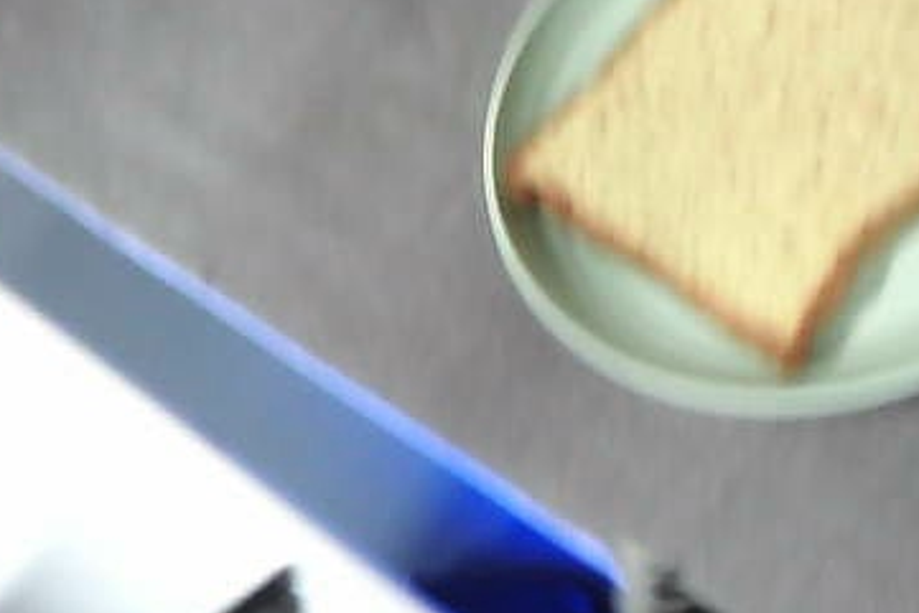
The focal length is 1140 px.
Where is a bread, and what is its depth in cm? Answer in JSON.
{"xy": [803, 90], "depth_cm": 35.0}
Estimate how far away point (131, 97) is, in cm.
49.0
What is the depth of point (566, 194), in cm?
36.3
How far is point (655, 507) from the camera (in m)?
0.35
